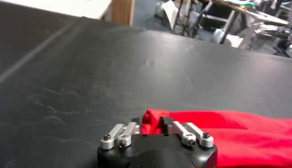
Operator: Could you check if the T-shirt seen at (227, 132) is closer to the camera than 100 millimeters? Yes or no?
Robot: No
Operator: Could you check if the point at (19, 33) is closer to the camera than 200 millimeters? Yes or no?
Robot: No
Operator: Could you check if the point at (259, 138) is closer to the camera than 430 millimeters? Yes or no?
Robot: Yes
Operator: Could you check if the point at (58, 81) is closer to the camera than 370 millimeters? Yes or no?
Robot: Yes
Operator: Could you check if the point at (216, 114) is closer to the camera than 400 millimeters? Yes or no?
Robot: Yes
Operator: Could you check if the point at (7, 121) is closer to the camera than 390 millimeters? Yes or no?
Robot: Yes
